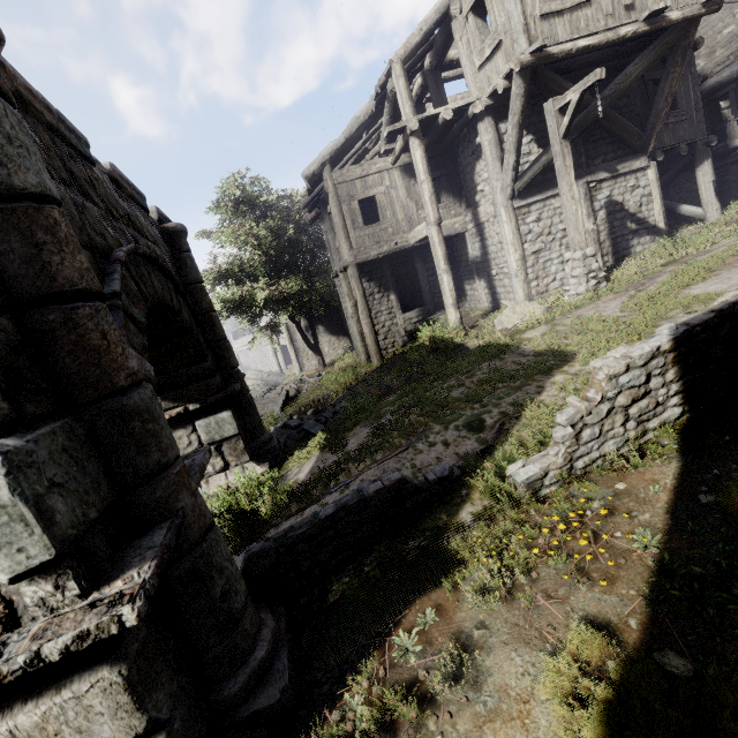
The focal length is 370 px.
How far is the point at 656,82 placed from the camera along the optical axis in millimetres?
11656

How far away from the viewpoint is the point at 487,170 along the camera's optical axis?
11.3 m

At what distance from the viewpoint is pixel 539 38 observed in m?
8.70

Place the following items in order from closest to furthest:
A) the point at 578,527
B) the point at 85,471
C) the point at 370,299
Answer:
the point at 85,471 < the point at 578,527 < the point at 370,299

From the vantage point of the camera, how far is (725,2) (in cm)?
1376

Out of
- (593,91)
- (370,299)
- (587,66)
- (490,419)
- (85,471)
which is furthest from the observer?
(370,299)

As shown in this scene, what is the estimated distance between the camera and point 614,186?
11602 mm

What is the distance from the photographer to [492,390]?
6.03 metres

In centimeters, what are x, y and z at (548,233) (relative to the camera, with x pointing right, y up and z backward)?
(562, 425, -1156)

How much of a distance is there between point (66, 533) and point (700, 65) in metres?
24.3

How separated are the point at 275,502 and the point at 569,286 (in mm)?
8976

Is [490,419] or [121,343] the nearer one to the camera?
[121,343]

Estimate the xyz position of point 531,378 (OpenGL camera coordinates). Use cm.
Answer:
(260, -16, -592)

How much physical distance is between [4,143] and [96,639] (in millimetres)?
2767

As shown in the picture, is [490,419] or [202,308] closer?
[490,419]

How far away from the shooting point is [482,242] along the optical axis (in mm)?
13070

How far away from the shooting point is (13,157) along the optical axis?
2.19m

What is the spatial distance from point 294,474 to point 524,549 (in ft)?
14.7

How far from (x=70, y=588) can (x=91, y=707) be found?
651mm

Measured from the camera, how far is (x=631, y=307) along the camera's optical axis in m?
6.80

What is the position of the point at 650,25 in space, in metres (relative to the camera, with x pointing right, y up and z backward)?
(6.74, 8.20, -8.82)

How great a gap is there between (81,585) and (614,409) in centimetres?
438

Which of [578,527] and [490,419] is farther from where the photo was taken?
[490,419]
